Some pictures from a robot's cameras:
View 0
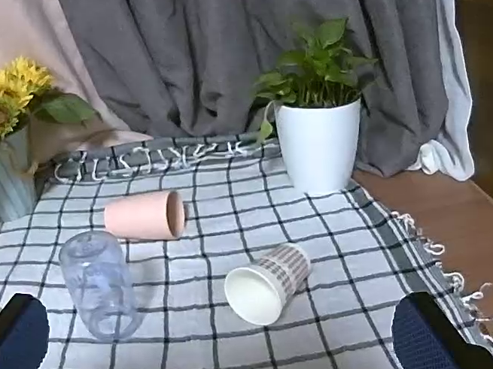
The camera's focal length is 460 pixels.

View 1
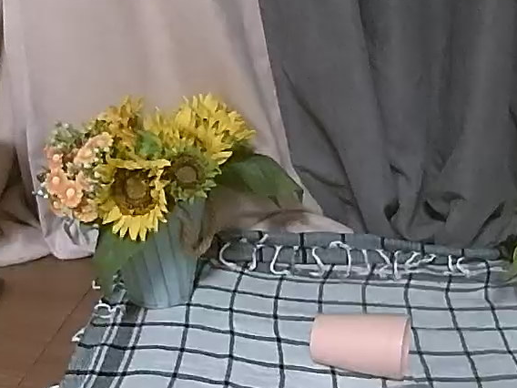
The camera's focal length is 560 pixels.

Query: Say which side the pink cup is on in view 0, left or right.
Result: left
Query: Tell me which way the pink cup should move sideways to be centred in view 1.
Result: left
